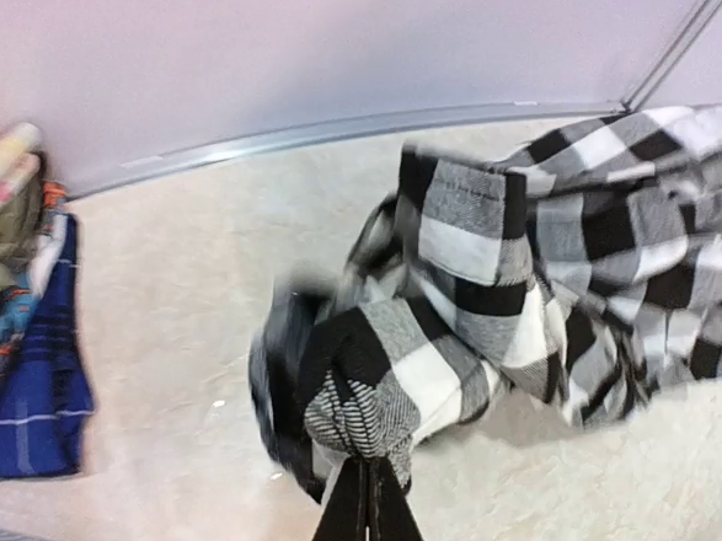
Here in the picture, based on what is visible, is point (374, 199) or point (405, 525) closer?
point (405, 525)

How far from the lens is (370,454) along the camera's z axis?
9.1 centimetres

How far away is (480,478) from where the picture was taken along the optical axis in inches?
12.68

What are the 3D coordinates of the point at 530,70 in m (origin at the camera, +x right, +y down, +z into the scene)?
(0.230, -0.270, 0.492)

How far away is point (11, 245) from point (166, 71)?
20.3cm

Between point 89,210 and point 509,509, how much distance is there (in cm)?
49.3

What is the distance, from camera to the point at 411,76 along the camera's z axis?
0.444m

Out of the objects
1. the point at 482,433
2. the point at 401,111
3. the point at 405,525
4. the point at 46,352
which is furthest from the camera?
the point at 401,111

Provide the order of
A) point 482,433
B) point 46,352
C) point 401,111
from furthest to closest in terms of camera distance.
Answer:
point 401,111
point 482,433
point 46,352

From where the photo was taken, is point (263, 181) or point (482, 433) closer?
point (482, 433)

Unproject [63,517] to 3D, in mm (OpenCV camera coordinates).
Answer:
(-248, 207, 246)

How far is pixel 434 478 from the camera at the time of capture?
317mm

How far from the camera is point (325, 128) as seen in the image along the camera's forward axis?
1.499ft

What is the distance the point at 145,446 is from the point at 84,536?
0.337ft

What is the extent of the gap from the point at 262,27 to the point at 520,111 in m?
0.382

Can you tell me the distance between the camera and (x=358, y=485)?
7.9 cm

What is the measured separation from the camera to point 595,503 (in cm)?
32.1

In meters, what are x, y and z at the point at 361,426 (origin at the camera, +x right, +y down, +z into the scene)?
(0.000, 0.037, 0.095)

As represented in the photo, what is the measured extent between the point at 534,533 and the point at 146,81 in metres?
0.541

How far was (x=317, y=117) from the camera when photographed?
0.457 meters

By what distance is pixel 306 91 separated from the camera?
0.415 meters

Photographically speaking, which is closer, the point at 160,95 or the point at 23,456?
the point at 23,456

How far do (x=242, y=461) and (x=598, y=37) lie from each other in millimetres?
661
